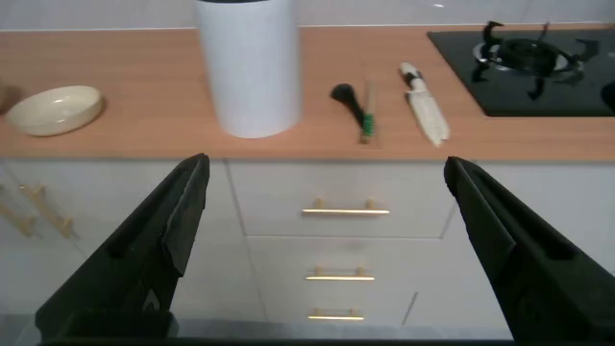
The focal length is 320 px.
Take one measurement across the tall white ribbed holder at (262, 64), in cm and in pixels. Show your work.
Physical size ~ 12.8 cm
Edges: (207, 71), (299, 60)
Apparent size = sqrt((299 - 207)**2 + (71 - 60)**2) = 93 px
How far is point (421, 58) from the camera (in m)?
0.67
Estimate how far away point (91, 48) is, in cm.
78.2
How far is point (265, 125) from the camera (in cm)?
45.7
